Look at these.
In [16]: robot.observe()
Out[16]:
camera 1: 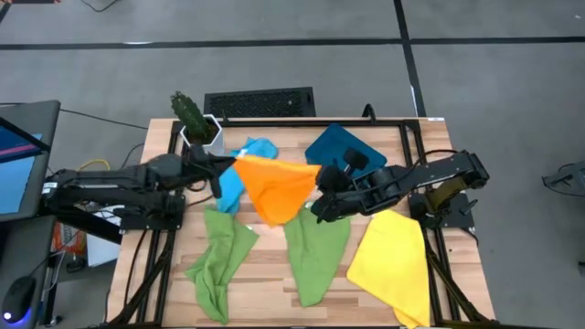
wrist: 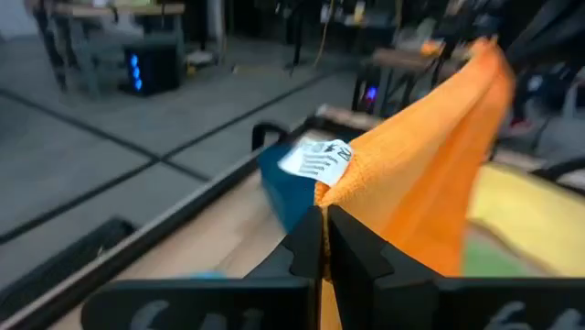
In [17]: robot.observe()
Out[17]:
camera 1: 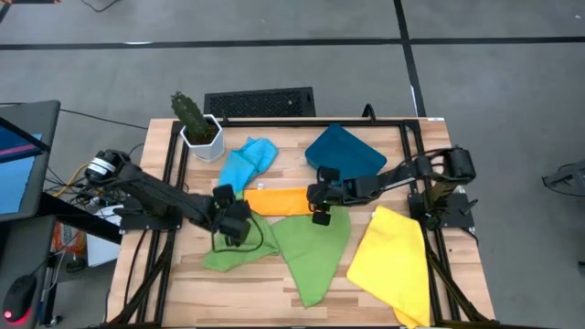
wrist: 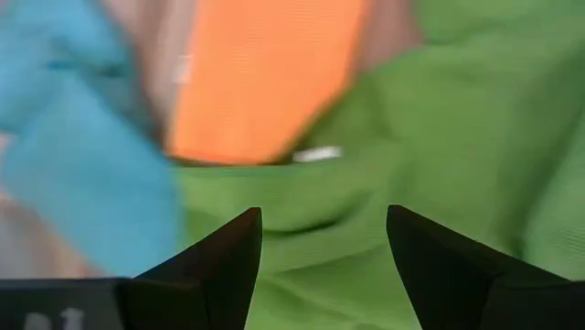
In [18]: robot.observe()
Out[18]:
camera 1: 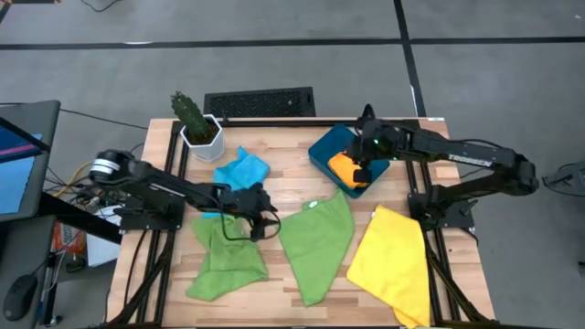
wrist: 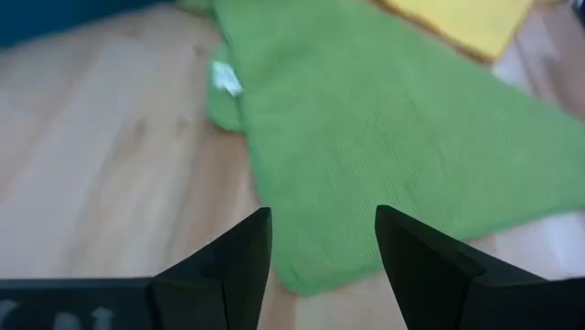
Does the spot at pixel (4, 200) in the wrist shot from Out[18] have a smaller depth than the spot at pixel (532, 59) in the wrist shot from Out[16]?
yes
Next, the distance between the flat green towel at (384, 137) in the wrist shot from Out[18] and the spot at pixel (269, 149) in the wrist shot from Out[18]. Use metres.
0.09 m
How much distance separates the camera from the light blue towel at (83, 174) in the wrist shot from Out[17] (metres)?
0.20 m
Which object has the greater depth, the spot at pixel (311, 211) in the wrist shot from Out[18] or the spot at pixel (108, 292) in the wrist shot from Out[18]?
the spot at pixel (311, 211) in the wrist shot from Out[18]
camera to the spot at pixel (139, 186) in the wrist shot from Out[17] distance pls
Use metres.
0.19 m
